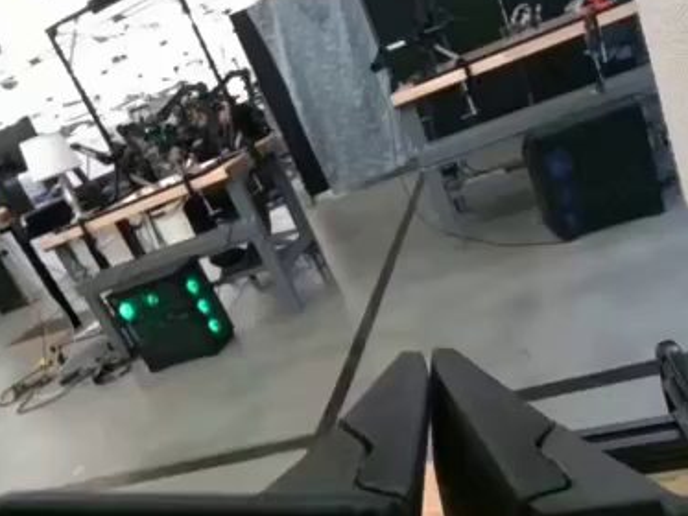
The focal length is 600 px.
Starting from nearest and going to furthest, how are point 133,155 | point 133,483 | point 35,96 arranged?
point 133,483
point 133,155
point 35,96

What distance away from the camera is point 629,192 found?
2.455 m

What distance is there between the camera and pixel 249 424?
214.0 centimetres

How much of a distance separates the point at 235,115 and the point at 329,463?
3.173 m

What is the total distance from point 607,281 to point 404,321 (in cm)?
79.1

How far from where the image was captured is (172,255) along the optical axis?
2924 millimetres

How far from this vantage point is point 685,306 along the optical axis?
1777 mm

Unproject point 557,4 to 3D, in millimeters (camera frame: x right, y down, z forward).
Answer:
(1072, -1267, 2978)

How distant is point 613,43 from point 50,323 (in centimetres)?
377.9

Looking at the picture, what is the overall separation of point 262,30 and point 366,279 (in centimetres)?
242.3

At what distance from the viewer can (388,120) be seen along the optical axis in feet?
15.108

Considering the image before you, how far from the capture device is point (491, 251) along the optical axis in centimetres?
273.6

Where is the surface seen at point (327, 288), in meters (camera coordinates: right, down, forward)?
(-0.083, 0.160, 3.104)

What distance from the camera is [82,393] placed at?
3.058 meters

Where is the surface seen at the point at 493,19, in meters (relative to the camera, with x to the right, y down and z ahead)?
(0.849, -1.350, 3.391)

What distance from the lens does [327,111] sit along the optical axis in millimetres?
4670

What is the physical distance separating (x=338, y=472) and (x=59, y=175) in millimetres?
3406

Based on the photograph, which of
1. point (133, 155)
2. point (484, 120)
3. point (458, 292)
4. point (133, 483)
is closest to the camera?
point (133, 483)

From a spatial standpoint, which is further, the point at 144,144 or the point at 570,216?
the point at 144,144

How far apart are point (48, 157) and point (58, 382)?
122.2 cm

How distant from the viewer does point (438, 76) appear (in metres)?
2.572

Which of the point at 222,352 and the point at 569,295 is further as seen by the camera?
the point at 222,352

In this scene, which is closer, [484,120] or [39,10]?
[484,120]
